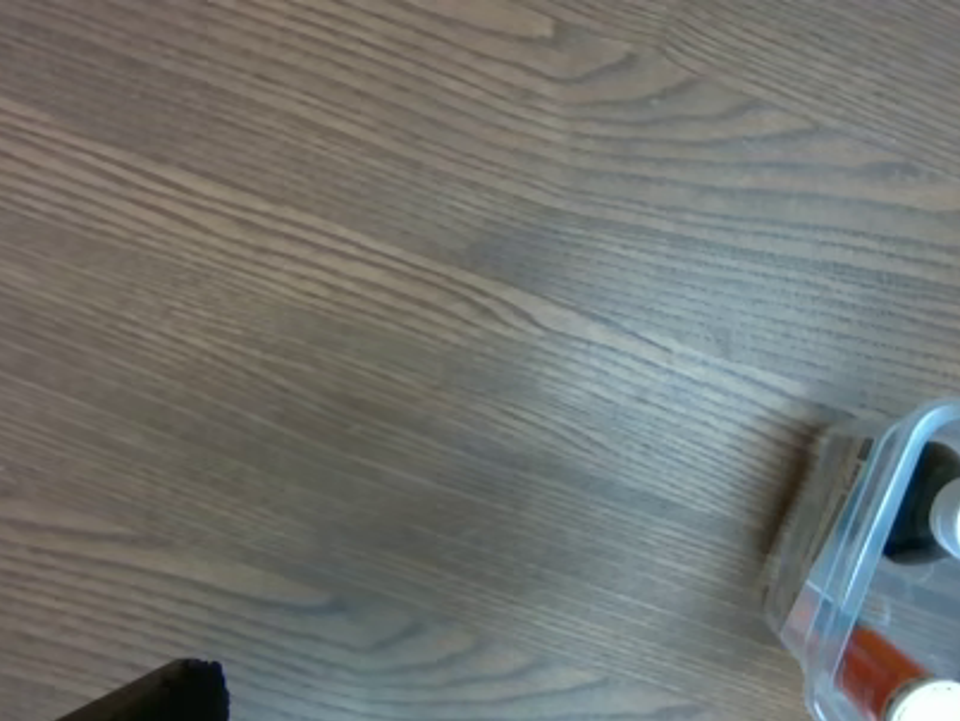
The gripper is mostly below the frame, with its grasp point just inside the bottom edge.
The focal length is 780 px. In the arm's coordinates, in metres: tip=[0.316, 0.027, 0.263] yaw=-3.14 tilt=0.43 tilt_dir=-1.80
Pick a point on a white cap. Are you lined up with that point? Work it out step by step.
White cap: pixel (932, 705)
Going straight down, the gripper lands at: (530, 479)
Gap right in the image ≈ 0.121 m
Gap up in the image ≈ -0.055 m
Image right, in the arm's axes = (cos(yaw), sin(yaw)) = (cos(-3.14), sin(-3.14)) = (-1.000, -0.002)
Image up, in the arm's axes = (-sin(yaw), cos(yaw)) = (0.002, -1.000)
Move = gap right × image right + gap up × image up = 0.121 × (-1.000, -0.002) + (-0.055) × (0.002, -1.000) = (-0.121, 0.055) m
Target = tip + move = (0.316, 0.027) + (-0.121, 0.055) = (0.195, 0.082) m
Length of the move = √((-0.121)² + 0.055²) = 0.133 m
Lined up (within 0.02 m)? 0.133 ≥ 0.02, so no
